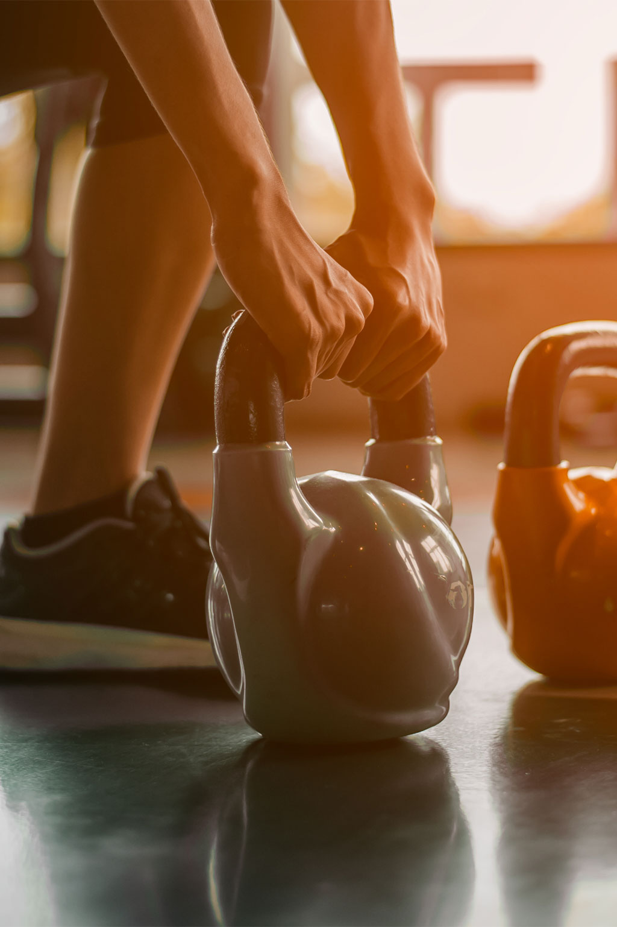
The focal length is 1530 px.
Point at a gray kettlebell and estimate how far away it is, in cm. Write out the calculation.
Location: (332, 568)
Edge pixels: (247, 316), (377, 739)
Size in the image = sqrt((377 - 247)**2 + (739 - 316)**2) = 443 px
Physical size ~ 26.5 cm
Distance = focal length * physical size / size in the image = 1530 * 26.5 / 443 = 91.5 cm
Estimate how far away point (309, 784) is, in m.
0.886
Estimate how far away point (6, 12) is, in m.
1.207
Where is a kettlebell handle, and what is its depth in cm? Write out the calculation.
Location: (266, 397)
Edge pixels: (216, 380), (434, 424)
Size in the image = sqrt((434 - 216)**2 + (424 - 380)**2) = 222 px
Physical size ~ 13.2 cm
Distance = focal length * physical size / size in the image = 1530 * 13.2 / 222 = 91.0 cm
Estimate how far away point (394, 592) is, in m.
0.916
